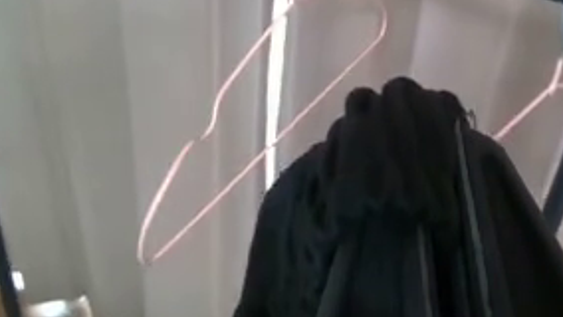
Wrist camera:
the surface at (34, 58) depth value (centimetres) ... 118.3
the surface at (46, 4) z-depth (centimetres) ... 107.1
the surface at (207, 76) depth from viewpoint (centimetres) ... 101.4
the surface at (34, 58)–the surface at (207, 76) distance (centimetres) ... 35.0
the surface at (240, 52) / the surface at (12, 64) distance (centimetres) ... 50.1
